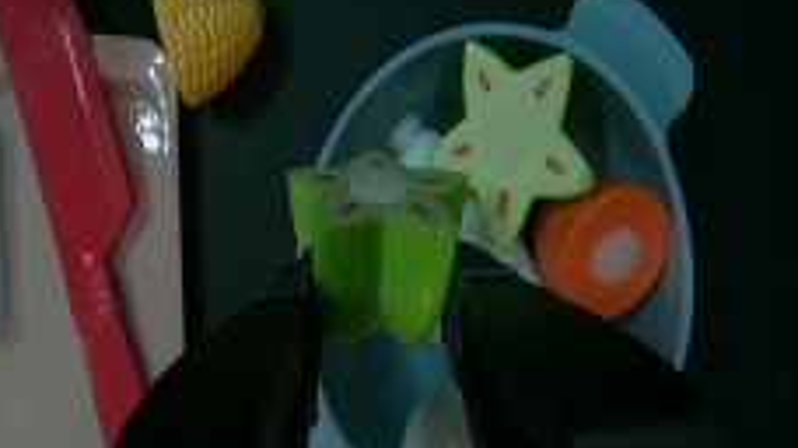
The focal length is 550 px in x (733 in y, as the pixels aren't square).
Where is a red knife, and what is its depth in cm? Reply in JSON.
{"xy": [47, 50], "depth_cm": 22.7}
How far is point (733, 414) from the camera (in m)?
0.200
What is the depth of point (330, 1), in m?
0.221
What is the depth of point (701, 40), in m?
0.201
